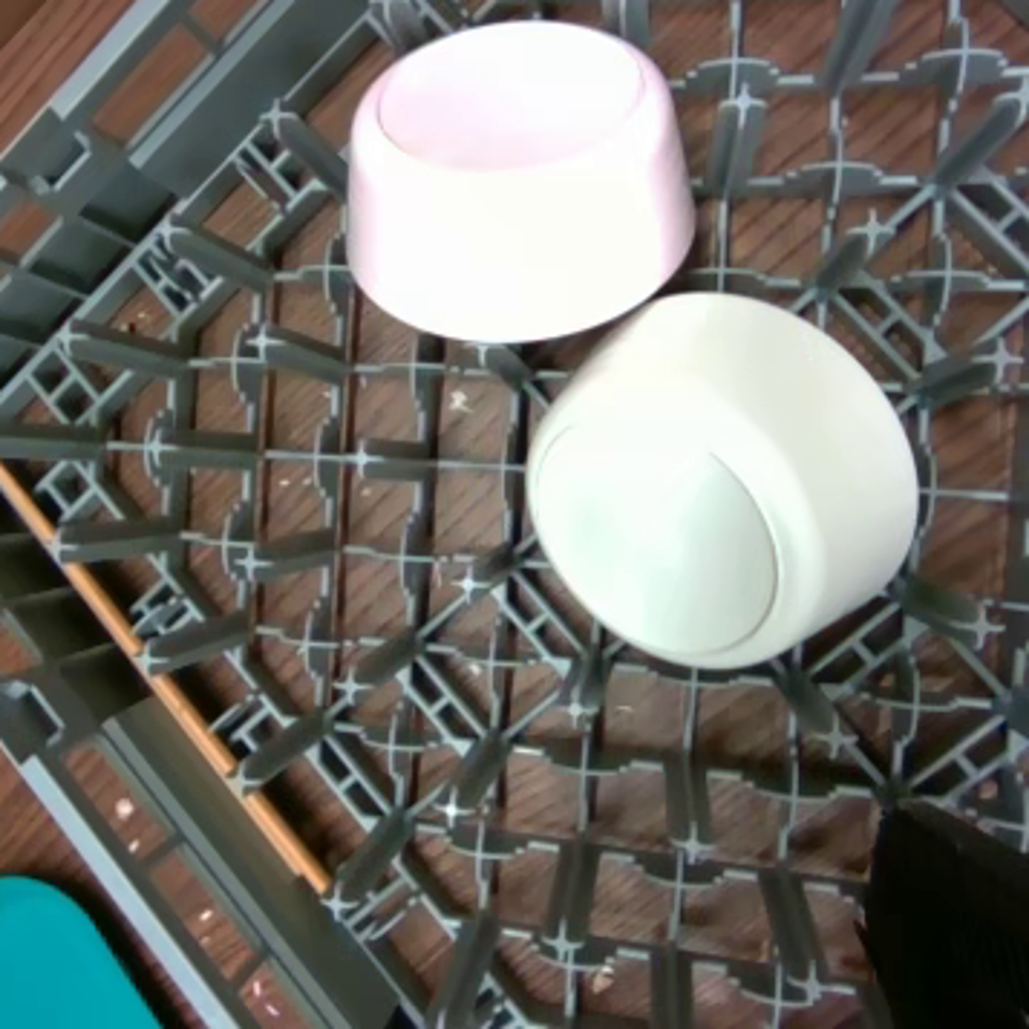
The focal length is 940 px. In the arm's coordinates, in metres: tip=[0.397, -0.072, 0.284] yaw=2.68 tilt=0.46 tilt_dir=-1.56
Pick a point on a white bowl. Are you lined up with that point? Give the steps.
White bowl: at (724, 482)
Spot straight below the gripper: (567, 599)
Error right in the picture ~ 0.045 m
Error up in the picture ~ 0.038 m
Picture right, in the arm's axes = (cos(yaw), sin(yaw)) = (cos(2.68), sin(2.68)) = (-0.895, 0.445)
Picture up, in the arm's axes = (-sin(yaw), cos(yaw)) = (-0.445, -0.895)
Move = error right * picture right + error up * picture up = 0.045 * (-0.895, 0.445) + 0.038 * (-0.445, -0.895) = (-0.057, -0.014) m
New position = tip + move = (0.397, -0.072) + (-0.057, -0.014) = (0.340, -0.086) m
Distance to move = sqrt((-0.057)**2 + (-0.014)**2) = 0.059 m
Lined up (within 0.02 m)? 0.059 >= 0.02, so no
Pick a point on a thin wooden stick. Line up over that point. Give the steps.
Thin wooden stick: at (206, 739)
Spot straight below the gripper: (567, 599)
Error right in the picture ~ -0.154 m
Error up in the picture ~ -0.071 m
Picture right, in the arm's axes = (cos(yaw), sin(yaw)) = (cos(2.68), sin(2.68)) = (-0.895, 0.445)
Picture up, in the arm's axes = (-sin(yaw), cos(yaw)) = (-0.445, -0.895)
Move = error right * picture right + error up * picture up = -0.154 * (-0.895, 0.445) + (-0.071) * (-0.445, -0.895) = (0.169, -0.005) m
New position = tip + move = (0.397, -0.072) + (0.169, -0.005) = (0.566, -0.077) m
Distance to move = sqrt(0.169**2 + (-0.005)**2) = 0.169 m
Lined up to begin with (within 0.02 m)? 0.169 >= 0.02, so no
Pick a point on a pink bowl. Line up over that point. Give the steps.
Pink bowl: at (517, 177)
Spot straight below the gripper: (567, 599)
Error right in the picture ~ -0.012 m
Error up in the picture ~ 0.123 m
Picture right, in the arm's axes = (cos(yaw), sin(yaw)) = (cos(2.68), sin(2.68)) = (-0.895, 0.445)
Picture up, in the arm's axes = (-sin(yaw), cos(yaw)) = (-0.445, -0.895)
Move = error right * picture right + error up * picture up = -0.012 * (-0.895, 0.445) + 0.123 * (-0.445, -0.895) = (-0.044, -0.115) m
New position = tip + move = (0.397, -0.072) + (-0.044, -0.115) = (0.353, -0.187) m
Distance to move = sqrt((-0.044)**2 + (-0.115)**2) = 0.123 m
Lined up to begin with (within 0.02 m)? 0.123 >= 0.02, so no
